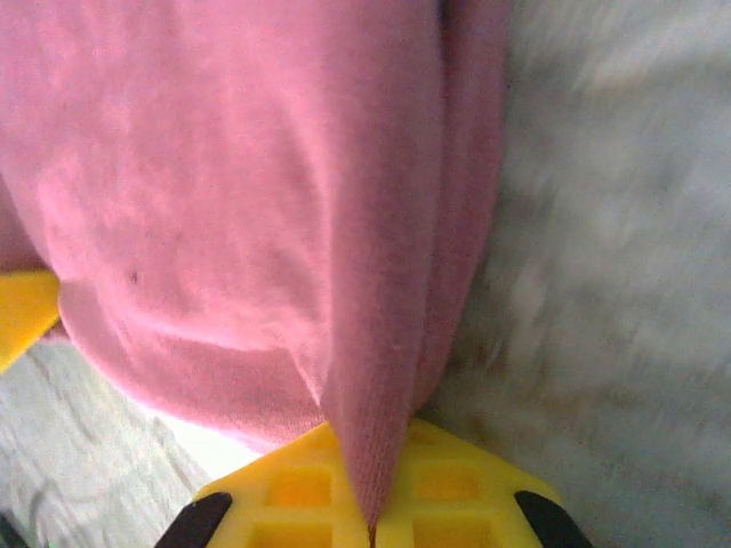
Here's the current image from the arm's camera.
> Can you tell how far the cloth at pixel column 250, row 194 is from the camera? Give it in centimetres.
9.6 cm
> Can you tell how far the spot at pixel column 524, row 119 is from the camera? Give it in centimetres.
6.7 cm
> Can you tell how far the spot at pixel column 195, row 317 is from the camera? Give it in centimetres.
11.2 cm
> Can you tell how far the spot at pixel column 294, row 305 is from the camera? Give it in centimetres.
9.4 cm
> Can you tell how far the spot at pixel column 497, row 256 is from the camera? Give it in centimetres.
7.4 cm
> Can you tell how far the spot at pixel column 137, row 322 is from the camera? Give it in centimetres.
13.2 cm
